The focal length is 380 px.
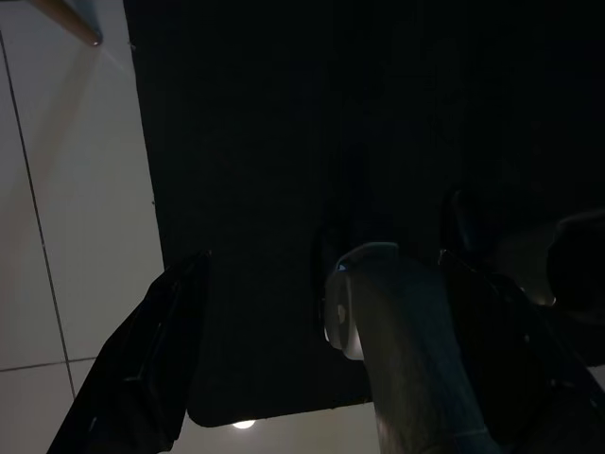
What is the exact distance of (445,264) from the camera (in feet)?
0.342

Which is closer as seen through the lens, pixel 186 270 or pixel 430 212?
pixel 186 270

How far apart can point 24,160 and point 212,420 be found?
1.793 ft

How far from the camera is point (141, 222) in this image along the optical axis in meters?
0.663

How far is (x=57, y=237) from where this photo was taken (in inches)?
25.68

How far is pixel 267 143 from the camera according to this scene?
0.605 m

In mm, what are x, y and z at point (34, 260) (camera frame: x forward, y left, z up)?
(653, 468, -57)

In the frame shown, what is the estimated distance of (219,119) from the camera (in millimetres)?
596

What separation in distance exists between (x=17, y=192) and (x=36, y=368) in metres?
0.318

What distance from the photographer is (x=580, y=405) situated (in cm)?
6.2

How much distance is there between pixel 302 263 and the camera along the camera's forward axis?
629 mm

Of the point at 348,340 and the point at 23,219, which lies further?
the point at 23,219

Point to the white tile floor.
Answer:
(75, 190)

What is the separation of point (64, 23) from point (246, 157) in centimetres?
31.9

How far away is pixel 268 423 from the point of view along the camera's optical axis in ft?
2.344

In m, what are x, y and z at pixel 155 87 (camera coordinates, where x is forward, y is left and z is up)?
(0.578, 0.226, 0.216)

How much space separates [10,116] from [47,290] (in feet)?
0.983
